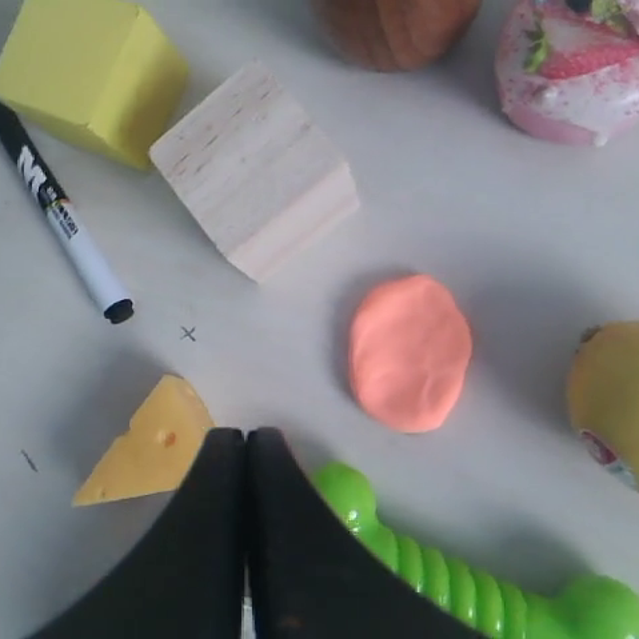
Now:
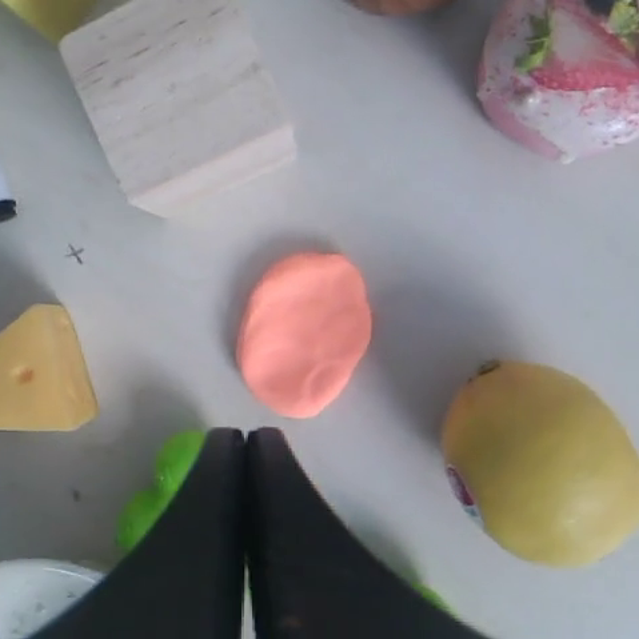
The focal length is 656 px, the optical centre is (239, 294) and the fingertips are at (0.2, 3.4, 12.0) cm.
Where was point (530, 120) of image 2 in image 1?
[554, 113]
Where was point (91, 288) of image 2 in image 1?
[208, 361]
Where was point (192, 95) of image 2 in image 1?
[260, 161]
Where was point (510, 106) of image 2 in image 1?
[532, 106]
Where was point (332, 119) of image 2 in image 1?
[383, 166]
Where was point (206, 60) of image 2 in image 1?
[265, 132]
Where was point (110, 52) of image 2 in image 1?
[189, 147]
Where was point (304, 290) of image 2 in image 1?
[397, 313]
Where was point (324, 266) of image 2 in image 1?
[410, 287]
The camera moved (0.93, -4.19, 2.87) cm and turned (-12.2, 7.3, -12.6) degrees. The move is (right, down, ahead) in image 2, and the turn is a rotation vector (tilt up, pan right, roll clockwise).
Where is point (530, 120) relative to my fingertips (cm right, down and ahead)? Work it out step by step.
Same point in image 1: (554, 113)
Lens distortion: small
With the camera's turn undone = (554, 113) rotated by (12.2, -7.3, 12.6) degrees = (522, 36)
Disparity in y = 36 − 120 = -84 px
Pixels from centre = 36 − 294 = -258 px
Depth = (focal length × move down − pixels from centre × move ahead) / disparity = (656 × (-4.19) − (-258) × 2.87) / (-84) = (-2748.64 − (-740.46)) / (-84) = -2008.18 / (-84) = 23.9 cm
Right of the camera = (x − centre x) × depth / focal length = (530 − 239) × 23.9 / 656 = 10.6 cm
Down from the camera = (y − centre y) × depth / focal length = (120 − 294) × 23.9 / 656 = -6.3 cm
Offset = (right, down, depth) − fingertips = (10.6, -6.3, 23.9) − (0.2, 3.4, 12.0) = (10.4, -9.7, 11.9) cm
Would closing now pinch that exact spot? no
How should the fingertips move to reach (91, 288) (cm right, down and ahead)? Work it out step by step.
Same point in image 1: (208, 361)
Lens distortion: small
With the camera's turn undone = (208, 361) rotated by (12.2, -7.3, 12.6) degrees = (125, 204)
Disparity in y = 204 − 288 = -84 px
Pixels from centre = 204 − 294 = -90 px
Depth = (focal length × move down − pixels from centre × move ahead) / disparity = (656 × (-4.19) − (-90) × 2.87) / (-84) = (-2748.64 − (-258.3)) / (-84) = -2490.34 / (-84) = 29.6 cm
Right of the camera = (x − centre x) × depth / focal length = (91 − 239) × 29.6 / 656 = -6.7 cm
Down from the camera = (y − centre y) × depth / focal length = (288 − 294) × 29.6 / 656 = -0.3 cm
Offset = (right, down, depth) − fingertips = (-6.7, -0.3, 29.6) − (0.2, 3.4, 12.0) = (-6.9, -3.7, 17.6) cm
Would closing now pinch that exact spot? no
